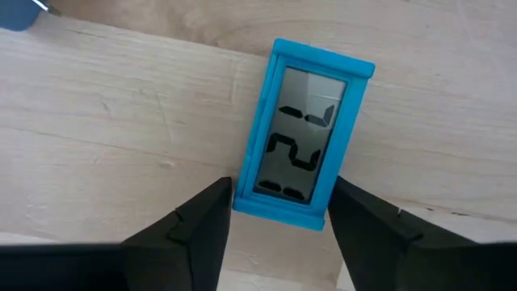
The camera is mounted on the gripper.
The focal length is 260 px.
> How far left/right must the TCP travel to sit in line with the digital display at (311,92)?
0.8 centimeters to the right
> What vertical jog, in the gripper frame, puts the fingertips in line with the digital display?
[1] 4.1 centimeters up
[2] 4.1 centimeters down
1
